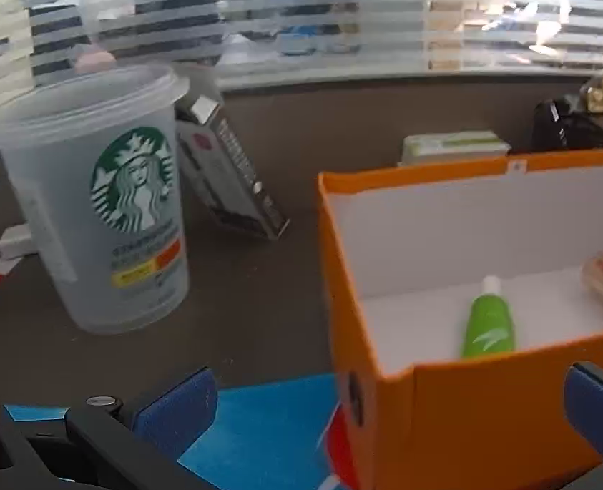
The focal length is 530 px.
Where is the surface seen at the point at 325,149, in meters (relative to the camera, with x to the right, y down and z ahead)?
(0.023, -0.093, 0.519)

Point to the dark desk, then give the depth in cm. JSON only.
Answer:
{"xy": [263, 310], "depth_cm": 40.4}

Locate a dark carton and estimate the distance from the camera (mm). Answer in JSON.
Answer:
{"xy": [231, 181], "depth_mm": 444}

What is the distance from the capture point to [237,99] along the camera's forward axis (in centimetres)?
49.4

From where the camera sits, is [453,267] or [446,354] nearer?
[446,354]

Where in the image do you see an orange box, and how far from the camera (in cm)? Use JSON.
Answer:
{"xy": [511, 412], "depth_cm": 19.3}

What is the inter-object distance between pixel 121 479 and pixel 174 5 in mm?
470

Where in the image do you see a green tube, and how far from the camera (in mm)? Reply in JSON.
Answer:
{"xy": [490, 324], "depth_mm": 321}

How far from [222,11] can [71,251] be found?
0.853 ft

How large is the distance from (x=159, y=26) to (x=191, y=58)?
0.046 meters

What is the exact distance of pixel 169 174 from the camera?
377 mm

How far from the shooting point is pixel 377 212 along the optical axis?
36.0cm

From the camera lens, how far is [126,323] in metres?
0.391

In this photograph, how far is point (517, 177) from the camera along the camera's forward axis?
0.357 meters

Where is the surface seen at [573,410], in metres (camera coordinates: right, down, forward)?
(0.066, 0.042, 0.116)

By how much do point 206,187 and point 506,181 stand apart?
0.262 meters

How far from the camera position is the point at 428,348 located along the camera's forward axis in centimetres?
34.1

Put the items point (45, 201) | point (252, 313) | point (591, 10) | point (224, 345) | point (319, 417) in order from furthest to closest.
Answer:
1. point (591, 10)
2. point (252, 313)
3. point (224, 345)
4. point (45, 201)
5. point (319, 417)

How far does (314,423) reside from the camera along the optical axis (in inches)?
11.71

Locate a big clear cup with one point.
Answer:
[95, 202]

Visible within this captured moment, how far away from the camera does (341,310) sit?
25.6cm

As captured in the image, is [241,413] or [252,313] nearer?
[241,413]
